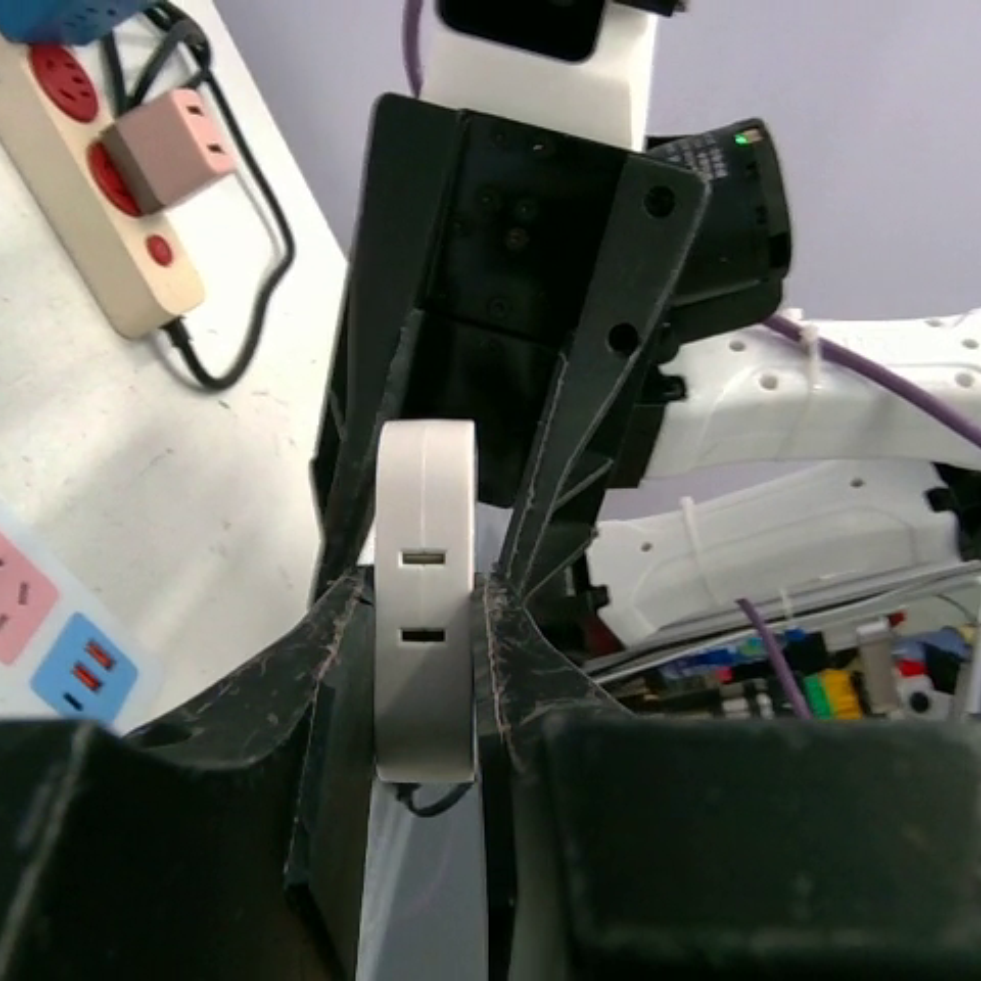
Question: Kindly provide the distance between the beige strip located at (68, 195) and the pink plug located at (158, 150). Give it in cm.
Answer: The distance is about 4.5 centimeters.

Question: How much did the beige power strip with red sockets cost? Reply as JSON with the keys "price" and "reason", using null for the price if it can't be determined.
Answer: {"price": null, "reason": "The photo doesn't show what the power strip cost."}

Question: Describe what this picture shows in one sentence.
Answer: A close-up view past black gripper fingers shows a pale slotted block between them, with power strips on a white table to the left and white and black robot arm parts beyond.

Question: How wide does the hand have to open to take the pink plug located at (158, 150) (cm)?
Answer: I'd put it at 5.0 centimeters.

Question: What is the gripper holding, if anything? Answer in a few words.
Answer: A whitish block with two slots

